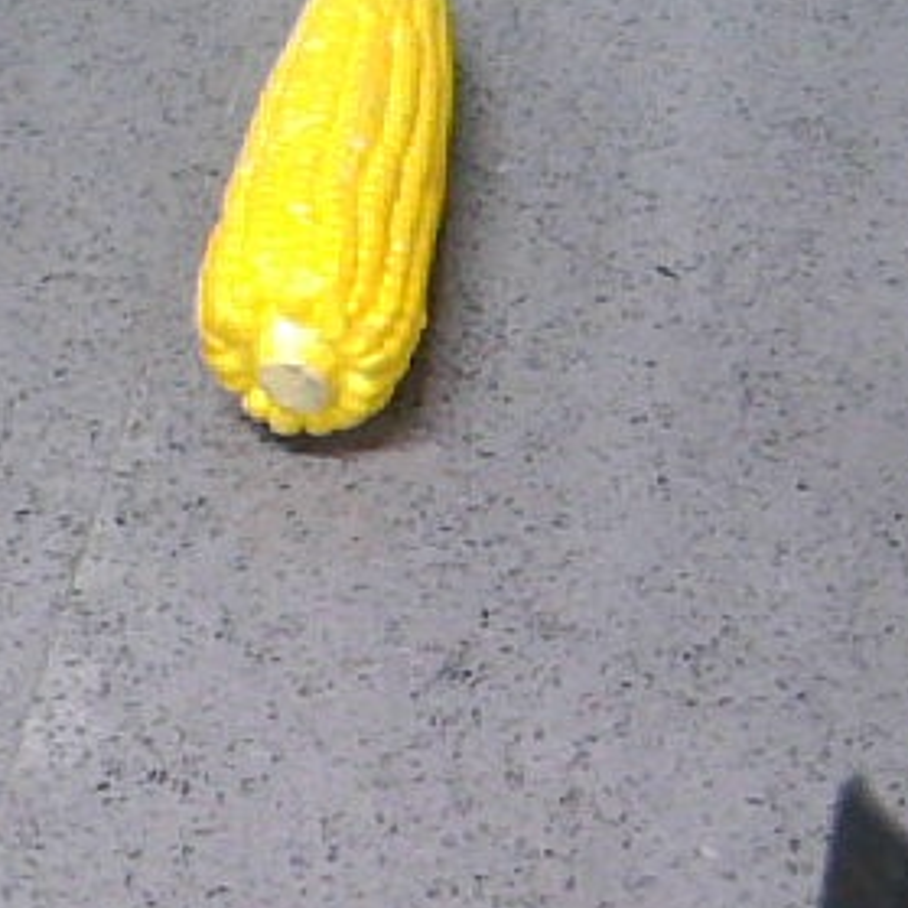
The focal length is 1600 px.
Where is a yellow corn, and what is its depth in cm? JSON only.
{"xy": [320, 245], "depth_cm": 34.2}
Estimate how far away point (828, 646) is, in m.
0.329
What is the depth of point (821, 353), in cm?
38.4
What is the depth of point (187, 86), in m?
0.457
